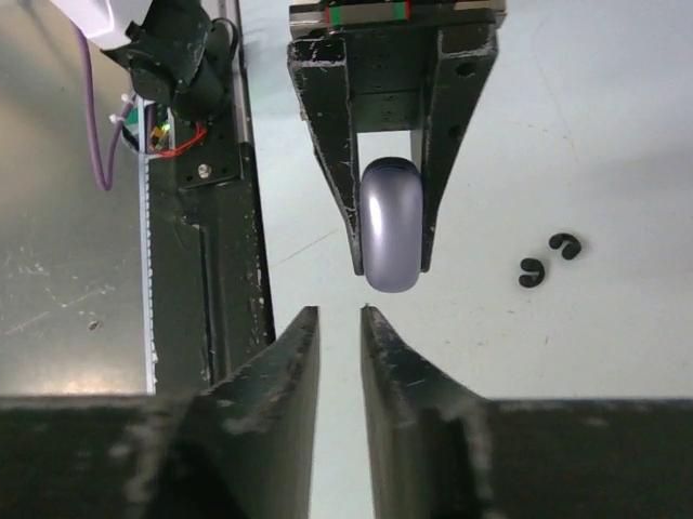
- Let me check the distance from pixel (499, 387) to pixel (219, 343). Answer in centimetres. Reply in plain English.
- Between pixel (499, 387) and pixel (219, 343), the distance is 26.4 centimetres.
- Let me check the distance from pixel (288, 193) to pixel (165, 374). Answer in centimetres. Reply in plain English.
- Between pixel (288, 193) and pixel (165, 374), the distance is 21.9 centimetres.
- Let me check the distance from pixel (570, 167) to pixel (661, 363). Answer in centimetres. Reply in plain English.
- Between pixel (570, 167) and pixel (661, 363), the distance is 18.8 centimetres.
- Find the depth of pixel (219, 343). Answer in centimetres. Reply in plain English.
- From the lens, pixel (219, 343) is about 45.4 centimetres away.
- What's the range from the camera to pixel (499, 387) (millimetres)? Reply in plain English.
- Looking through the camera, pixel (499, 387) is about 403 millimetres away.
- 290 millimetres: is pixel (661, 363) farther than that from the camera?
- Yes
